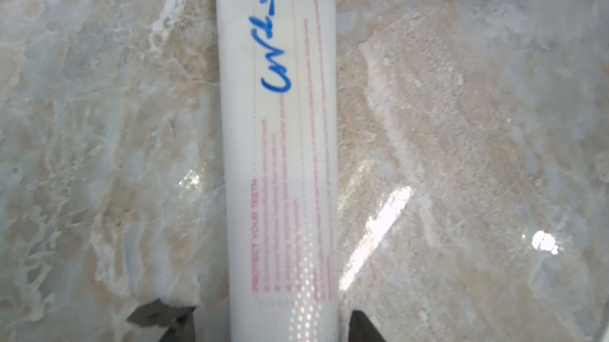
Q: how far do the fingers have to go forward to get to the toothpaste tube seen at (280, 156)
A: 0.9 in.
